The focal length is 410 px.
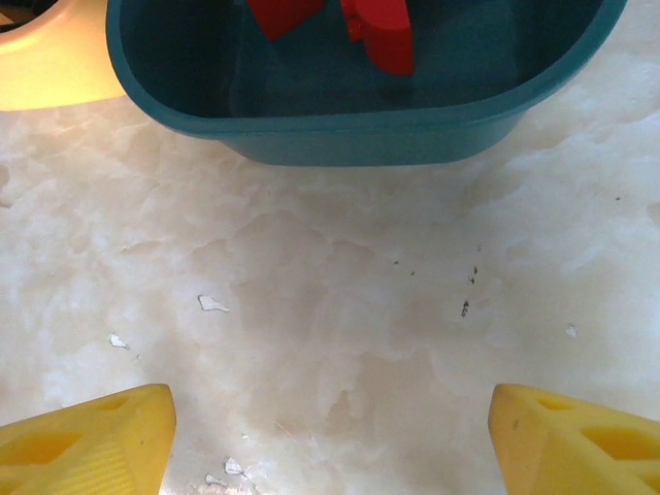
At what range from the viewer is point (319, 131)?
11.8 cm

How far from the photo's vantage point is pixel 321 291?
179 millimetres

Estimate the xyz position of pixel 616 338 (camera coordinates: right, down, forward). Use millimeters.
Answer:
(108, 33, 151)

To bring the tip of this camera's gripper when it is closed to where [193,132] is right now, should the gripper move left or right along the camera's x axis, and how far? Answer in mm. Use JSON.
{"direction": "left", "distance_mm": 44}

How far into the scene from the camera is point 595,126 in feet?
0.537

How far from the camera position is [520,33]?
0.170 m

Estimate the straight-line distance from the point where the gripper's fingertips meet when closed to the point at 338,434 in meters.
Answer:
0.085

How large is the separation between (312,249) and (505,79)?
0.359 ft

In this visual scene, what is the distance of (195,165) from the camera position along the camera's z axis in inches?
7.94

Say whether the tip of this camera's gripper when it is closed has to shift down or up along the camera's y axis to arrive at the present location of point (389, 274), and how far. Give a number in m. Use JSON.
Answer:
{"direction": "up", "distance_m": 0.026}

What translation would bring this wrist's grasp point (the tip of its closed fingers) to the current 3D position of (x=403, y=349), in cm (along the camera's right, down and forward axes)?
(3.0, 0.5, 7.4)

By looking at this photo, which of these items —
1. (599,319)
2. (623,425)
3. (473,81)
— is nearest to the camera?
(623,425)

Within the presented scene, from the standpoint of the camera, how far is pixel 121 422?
7.2 centimetres

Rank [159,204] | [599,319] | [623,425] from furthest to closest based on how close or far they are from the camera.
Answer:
[159,204]
[599,319]
[623,425]

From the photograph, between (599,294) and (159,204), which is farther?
(159,204)

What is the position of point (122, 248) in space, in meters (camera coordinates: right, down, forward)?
(-0.105, -0.002, 0.204)

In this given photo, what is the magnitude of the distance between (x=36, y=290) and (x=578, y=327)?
25.7 centimetres

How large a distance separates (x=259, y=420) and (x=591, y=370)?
0.442ft

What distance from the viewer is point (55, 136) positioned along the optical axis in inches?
8.83

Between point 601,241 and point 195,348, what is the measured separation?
0.178 meters

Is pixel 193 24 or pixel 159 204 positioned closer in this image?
pixel 193 24

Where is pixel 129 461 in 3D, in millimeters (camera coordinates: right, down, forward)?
(-37, 39, 74)

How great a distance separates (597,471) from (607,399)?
11.4 centimetres

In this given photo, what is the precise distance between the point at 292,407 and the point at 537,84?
14.8 centimetres

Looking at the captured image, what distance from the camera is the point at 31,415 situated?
0.661ft

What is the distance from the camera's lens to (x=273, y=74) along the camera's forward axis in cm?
19.6

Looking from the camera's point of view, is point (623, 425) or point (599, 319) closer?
point (623, 425)
